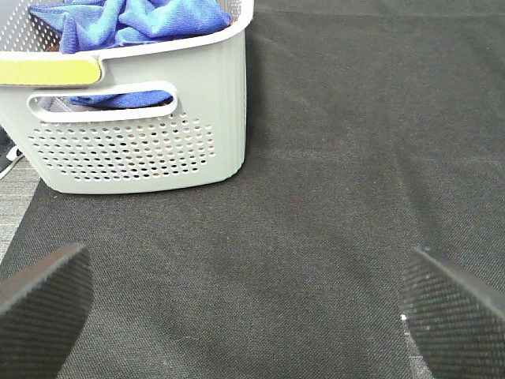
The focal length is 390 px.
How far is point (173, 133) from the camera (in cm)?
37.0
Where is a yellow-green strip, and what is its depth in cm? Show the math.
Location: (47, 71)
Opposite edges: (50, 58), (51, 86)
Size in the image = sqrt((51 - 50)^2 + (86 - 58)^2) = 28 px
Real size ≈ 2.2 cm
Distance = focal length * real size / size in the image = 390 * 2.2 / 28 = 30.6 cm
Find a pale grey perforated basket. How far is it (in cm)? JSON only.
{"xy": [135, 150], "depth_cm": 38.3}
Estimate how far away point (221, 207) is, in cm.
43.2
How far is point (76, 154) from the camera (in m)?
0.382
